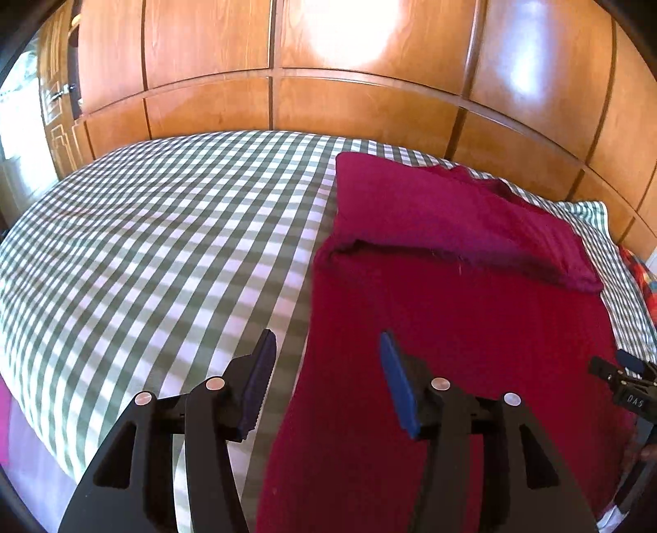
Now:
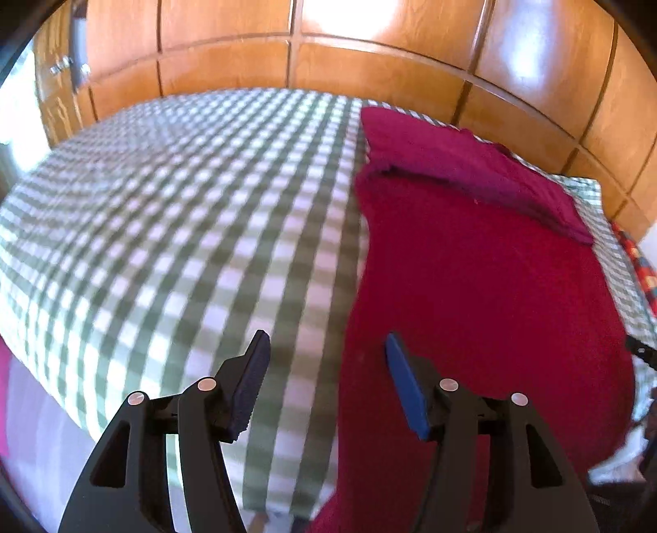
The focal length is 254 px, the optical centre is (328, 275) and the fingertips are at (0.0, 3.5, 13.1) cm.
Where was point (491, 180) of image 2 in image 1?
[482, 243]
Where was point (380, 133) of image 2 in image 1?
[350, 193]
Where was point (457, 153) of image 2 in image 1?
[440, 209]
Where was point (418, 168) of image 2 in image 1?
[389, 239]
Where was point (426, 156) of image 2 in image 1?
[401, 221]
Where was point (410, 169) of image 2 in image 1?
[379, 242]
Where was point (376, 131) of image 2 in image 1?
[346, 191]
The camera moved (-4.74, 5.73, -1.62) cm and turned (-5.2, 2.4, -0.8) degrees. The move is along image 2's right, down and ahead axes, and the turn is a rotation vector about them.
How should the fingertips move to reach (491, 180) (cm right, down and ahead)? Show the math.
In image 1: (482, 243)
Lens distortion: too large to triangulate
Depth ≈ 23.2 cm
Right of the camera ≈ 18.6 cm
Down from the camera ≈ -10.9 cm
From the fingertips = (right, down, depth) - fingertips = (18.6, -10.9, 23.2) - (0.0, 3.5, 13.1) = (18.6, -14.4, 10.1) cm
Would the fingertips close on that exact spot? no
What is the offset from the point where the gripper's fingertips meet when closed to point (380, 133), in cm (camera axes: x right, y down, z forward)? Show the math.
In image 1: (350, 193)
Lens distortion: too large to triangulate
Depth ≈ 26.2 cm
Right of the camera ≈ 6.0 cm
Down from the camera ≈ -16.9 cm
From the fingertips = (right, down, depth) - fingertips = (6.0, -16.9, 26.2) - (0.0, 3.5, 13.1) = (6.0, -20.4, 13.1) cm
Would the fingertips close on that exact spot? no
